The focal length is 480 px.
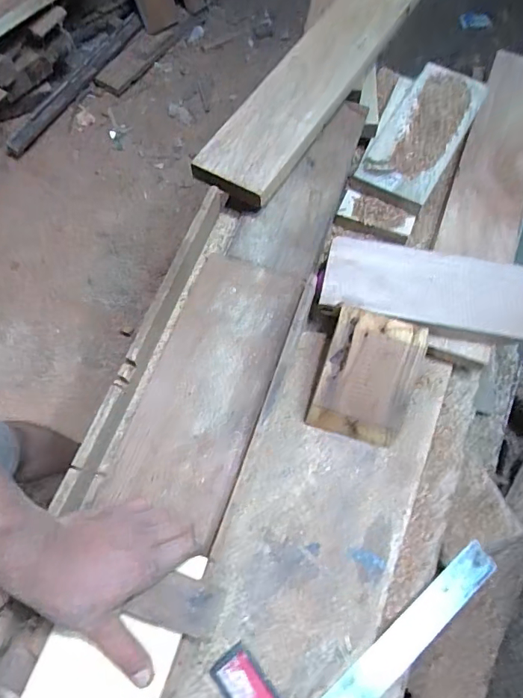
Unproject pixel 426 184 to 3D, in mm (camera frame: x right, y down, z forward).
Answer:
(238, -238, 688)

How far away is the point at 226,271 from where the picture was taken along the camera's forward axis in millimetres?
597

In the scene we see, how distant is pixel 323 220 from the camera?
2.041 feet

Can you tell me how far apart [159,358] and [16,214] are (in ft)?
4.07

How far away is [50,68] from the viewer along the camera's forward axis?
1480mm

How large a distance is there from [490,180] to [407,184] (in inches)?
5.39

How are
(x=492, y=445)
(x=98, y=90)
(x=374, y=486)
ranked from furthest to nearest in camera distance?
(x=98, y=90)
(x=492, y=445)
(x=374, y=486)

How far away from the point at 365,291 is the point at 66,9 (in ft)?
4.67

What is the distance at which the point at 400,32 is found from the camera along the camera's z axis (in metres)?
2.23

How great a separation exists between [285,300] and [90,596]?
1.193ft

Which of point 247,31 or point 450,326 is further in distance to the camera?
point 247,31

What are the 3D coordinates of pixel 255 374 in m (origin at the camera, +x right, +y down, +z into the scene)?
(-0.006, 0.028, 0.527)

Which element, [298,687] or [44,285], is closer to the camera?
[298,687]

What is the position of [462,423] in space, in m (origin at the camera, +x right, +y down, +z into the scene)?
(0.259, 0.096, 0.613)

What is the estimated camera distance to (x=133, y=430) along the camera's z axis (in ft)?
1.68

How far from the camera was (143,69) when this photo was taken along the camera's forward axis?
5.578 feet

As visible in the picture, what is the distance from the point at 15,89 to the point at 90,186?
338mm

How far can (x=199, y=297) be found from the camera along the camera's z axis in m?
0.59

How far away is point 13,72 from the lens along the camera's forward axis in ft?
4.55

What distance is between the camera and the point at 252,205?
2.028ft

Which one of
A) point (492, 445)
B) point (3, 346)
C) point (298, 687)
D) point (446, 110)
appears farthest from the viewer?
point (3, 346)

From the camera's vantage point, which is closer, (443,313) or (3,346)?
(443,313)

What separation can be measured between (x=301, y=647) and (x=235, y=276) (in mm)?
414
